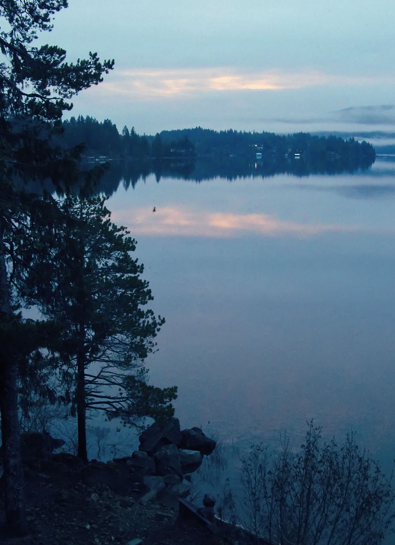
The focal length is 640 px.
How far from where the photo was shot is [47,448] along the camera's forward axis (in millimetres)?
13510

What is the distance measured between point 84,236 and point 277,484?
24.6ft

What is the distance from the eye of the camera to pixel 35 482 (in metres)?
11.2

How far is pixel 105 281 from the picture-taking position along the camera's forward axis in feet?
48.0

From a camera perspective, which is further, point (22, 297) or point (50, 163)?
point (22, 297)

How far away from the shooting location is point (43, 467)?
11.8 m

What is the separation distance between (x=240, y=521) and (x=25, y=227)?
6781 mm

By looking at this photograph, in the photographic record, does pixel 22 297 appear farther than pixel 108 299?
No

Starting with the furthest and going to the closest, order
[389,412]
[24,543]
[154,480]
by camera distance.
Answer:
1. [389,412]
2. [154,480]
3. [24,543]

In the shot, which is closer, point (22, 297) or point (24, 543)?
point (24, 543)

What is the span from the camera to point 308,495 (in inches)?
338

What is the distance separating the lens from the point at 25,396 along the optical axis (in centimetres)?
1220

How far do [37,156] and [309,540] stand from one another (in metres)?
6.98

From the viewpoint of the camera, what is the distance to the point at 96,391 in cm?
1477

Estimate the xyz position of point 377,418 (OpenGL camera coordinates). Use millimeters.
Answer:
(4885, -3965, -17453)

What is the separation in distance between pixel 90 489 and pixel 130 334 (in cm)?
405

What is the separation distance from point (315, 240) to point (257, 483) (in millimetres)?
38066

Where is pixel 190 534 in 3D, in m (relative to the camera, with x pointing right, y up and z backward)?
(-0.11, -4.10, -10.12)

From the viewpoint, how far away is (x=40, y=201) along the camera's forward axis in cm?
960

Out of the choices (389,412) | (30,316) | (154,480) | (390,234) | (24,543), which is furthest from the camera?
(390,234)

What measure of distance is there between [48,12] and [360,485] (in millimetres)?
8172

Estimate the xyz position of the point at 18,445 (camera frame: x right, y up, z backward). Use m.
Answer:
(-2.53, -2.44, -9.14)

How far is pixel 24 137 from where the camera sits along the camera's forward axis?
9.42 meters
